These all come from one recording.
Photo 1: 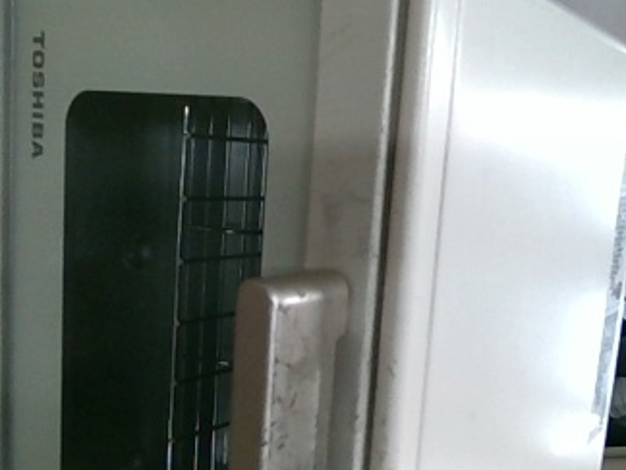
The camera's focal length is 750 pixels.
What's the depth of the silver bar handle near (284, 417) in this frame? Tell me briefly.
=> Maybe 16.9 centimeters.
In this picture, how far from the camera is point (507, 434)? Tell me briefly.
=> Its depth is about 23.5 centimeters.
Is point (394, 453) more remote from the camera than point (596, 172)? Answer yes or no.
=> no
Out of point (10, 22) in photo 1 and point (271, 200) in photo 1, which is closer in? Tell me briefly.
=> It looks like point (271, 200) in photo 1 is nearer.
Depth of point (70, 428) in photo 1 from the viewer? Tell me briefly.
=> I'd estimate 30.1 centimeters.
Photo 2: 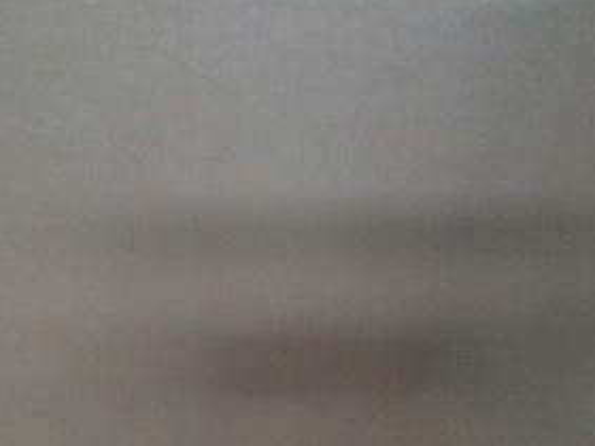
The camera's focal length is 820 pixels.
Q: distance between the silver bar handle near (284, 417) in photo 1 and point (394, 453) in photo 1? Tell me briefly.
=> My estimate is 3.1 centimeters.
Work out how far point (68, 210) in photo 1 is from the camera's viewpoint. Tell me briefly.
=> Close to 27.3 centimeters.
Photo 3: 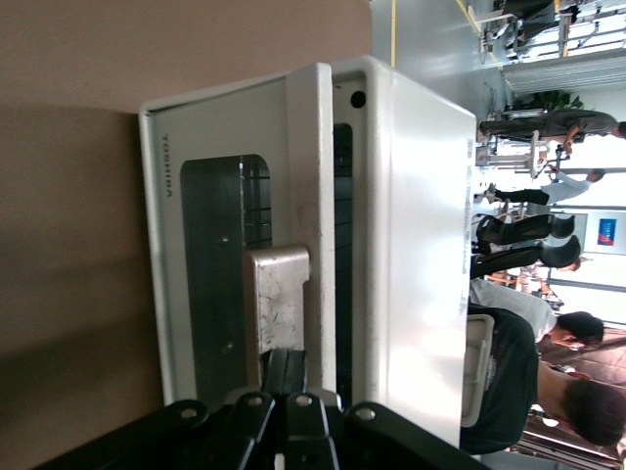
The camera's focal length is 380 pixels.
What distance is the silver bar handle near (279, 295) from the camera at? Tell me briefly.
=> Maybe 15.0 centimeters.
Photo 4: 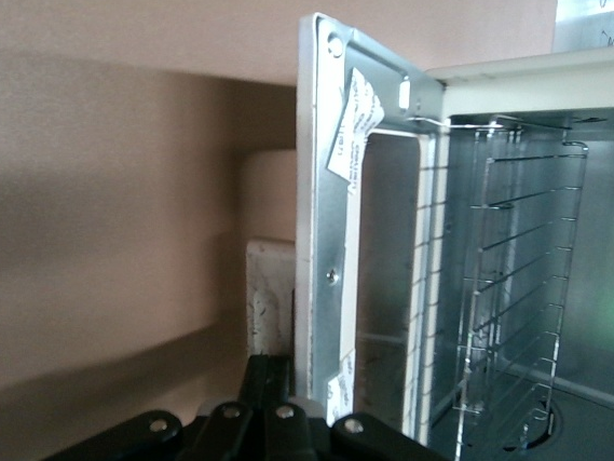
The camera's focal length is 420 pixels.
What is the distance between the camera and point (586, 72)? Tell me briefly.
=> Looks like 20.3 centimeters.
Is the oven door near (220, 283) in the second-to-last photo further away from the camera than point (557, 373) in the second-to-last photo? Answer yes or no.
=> no
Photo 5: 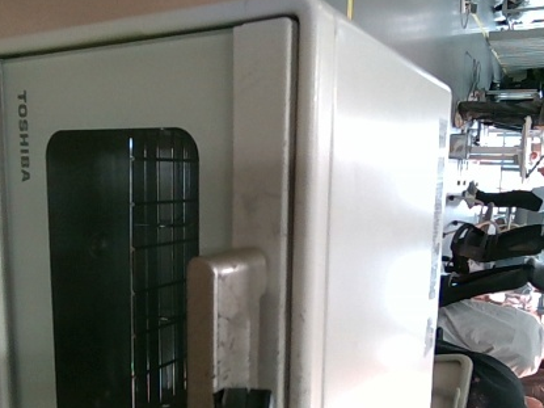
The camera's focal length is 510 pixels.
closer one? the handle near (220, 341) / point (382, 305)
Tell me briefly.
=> That's the handle near (220, 341).
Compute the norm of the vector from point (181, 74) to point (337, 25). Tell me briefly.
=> Looks like 5.8 centimeters.
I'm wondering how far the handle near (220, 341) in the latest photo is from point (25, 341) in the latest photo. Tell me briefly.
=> Looks like 16.0 centimeters.
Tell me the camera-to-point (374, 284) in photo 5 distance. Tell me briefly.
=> Around 21.9 centimeters.
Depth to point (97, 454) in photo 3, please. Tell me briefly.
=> Depth: 8.4 centimeters.
